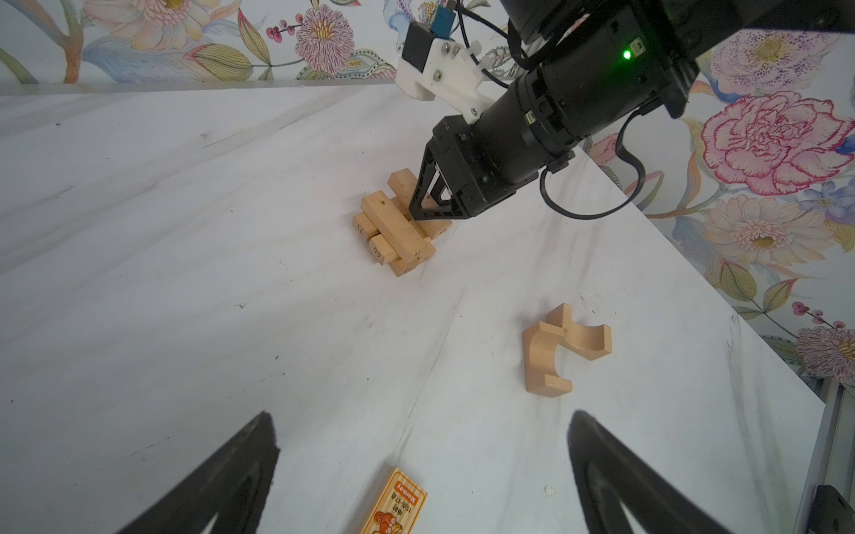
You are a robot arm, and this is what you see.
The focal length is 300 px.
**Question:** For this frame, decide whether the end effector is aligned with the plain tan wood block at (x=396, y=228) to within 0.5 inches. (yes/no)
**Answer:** no

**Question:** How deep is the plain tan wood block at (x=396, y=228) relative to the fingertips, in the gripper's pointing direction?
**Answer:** For the fingertips to be even with the plain tan wood block at (x=396, y=228), the arm must advance 0.211 meters.

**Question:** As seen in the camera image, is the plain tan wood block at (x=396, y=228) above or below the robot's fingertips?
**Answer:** In the camera image, the plain tan wood block at (x=396, y=228) is above the robot's fingertips.

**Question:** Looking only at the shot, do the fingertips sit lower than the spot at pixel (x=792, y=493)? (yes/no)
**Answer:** No.

